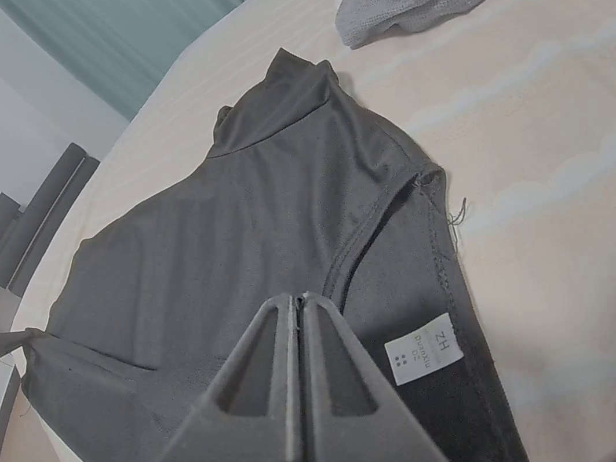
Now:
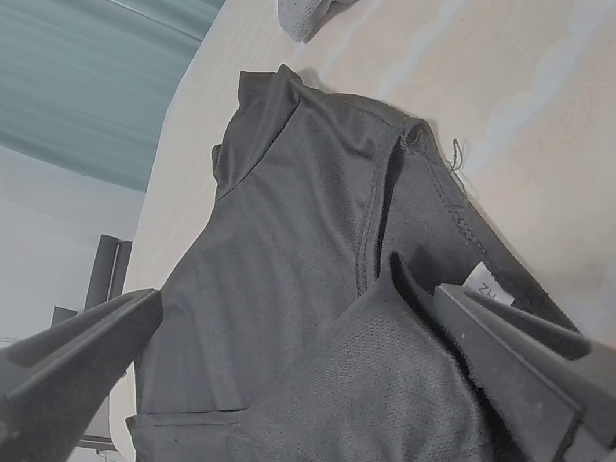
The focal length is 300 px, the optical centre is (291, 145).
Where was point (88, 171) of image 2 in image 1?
[84, 77]
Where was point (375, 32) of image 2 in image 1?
[425, 70]
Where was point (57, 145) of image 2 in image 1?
[65, 41]
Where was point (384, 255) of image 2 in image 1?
[358, 273]
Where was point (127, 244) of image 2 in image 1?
[93, 162]
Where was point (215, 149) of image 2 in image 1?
[225, 109]
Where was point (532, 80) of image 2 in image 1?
[550, 177]
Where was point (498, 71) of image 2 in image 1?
[524, 155]
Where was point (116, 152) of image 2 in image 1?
[118, 70]
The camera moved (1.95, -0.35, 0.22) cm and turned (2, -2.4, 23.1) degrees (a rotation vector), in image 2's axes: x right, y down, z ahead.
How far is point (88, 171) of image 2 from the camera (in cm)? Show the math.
In image 1: (84, 77)
Lens distortion: too large to triangulate
Depth ≈ 230.1 cm
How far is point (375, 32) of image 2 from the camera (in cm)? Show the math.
In image 1: (425, 70)
Lens distortion: too large to triangulate
Depth ≈ 21.2 cm
